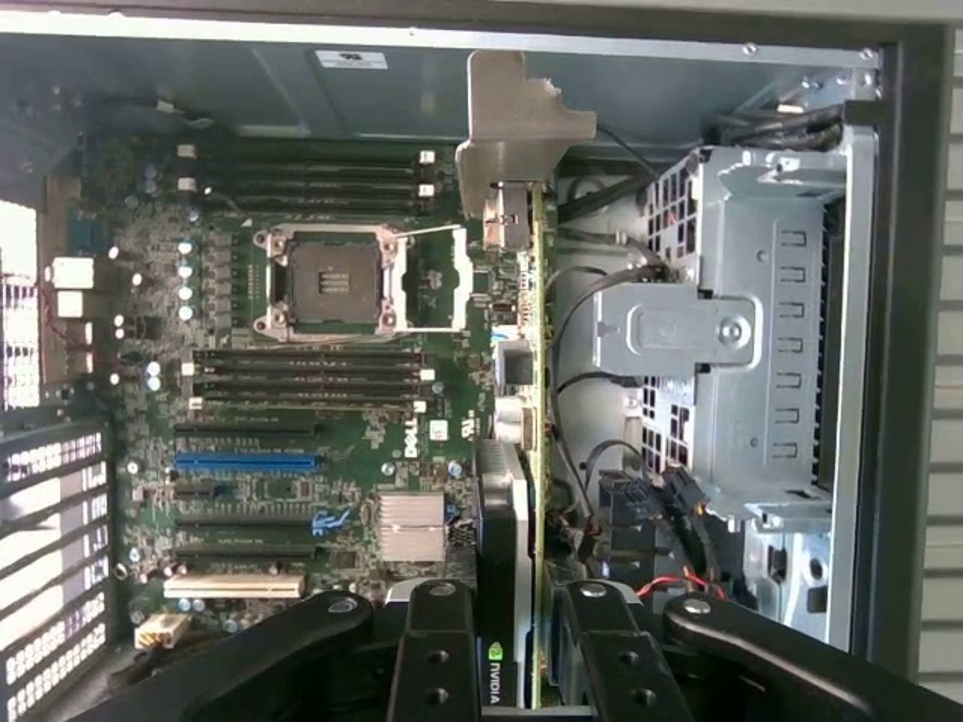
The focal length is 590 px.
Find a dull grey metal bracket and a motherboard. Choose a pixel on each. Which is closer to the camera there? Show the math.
Dull grey metal bracket: pixel (656, 330), depth: about 31.2 cm
Motherboard: pixel (306, 339), depth: about 38.2 cm
Comparison: 31.2 < 38.2
Closer: dull grey metal bracket
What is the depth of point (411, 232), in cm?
35.7
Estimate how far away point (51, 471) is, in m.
0.324
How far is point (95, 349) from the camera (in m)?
0.367
